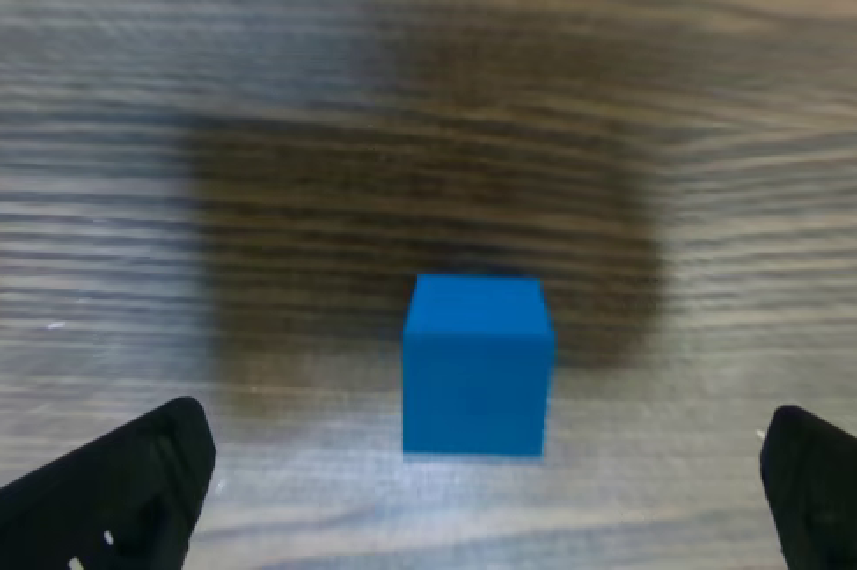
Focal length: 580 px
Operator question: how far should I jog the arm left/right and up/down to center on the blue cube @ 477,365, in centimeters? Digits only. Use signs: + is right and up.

(-0.2, +1.2)

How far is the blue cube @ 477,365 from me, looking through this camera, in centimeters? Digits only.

9.8

